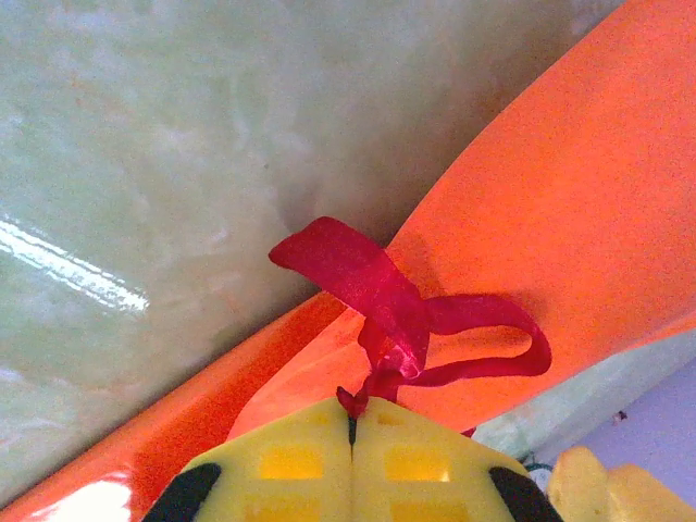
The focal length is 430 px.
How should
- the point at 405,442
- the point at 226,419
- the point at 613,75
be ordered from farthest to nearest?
1. the point at 226,419
2. the point at 613,75
3. the point at 405,442

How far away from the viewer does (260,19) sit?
0.342 ft

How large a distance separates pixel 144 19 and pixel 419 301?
0.366 feet

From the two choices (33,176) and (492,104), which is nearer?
(33,176)

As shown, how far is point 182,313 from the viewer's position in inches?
6.02

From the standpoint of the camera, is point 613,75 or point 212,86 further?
point 613,75

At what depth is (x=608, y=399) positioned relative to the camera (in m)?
0.55

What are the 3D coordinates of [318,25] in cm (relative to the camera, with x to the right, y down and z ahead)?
(-0.8, -6.2, 11.1)

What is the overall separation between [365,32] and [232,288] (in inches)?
3.75

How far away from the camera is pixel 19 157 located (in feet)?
0.33

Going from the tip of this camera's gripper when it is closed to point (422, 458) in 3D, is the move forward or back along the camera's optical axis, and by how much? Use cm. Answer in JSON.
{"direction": "back", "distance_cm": 2.4}

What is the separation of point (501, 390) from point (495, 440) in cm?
24.5

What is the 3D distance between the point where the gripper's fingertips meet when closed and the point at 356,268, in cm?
4.8

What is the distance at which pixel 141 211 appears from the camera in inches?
4.81

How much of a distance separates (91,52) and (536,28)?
0.434ft

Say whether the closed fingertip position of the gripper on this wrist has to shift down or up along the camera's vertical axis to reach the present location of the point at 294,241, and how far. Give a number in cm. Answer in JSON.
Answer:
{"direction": "up", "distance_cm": 3.6}

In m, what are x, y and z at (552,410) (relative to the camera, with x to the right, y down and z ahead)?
(0.224, 0.164, 0.464)

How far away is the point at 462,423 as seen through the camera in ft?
0.80

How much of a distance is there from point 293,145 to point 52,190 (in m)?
0.07

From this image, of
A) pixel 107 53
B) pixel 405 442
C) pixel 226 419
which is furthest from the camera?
pixel 226 419

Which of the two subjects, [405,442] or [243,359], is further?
[243,359]

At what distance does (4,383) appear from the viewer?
13.9cm

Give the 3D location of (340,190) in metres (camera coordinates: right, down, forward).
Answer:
(-0.002, -0.024, 0.149)

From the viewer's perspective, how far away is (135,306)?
142 millimetres

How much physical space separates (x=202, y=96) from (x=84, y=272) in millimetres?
64

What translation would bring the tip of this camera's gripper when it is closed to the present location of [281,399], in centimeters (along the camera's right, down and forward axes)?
(-2.9, 2.8, 8.1)

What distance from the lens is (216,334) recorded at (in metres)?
0.17
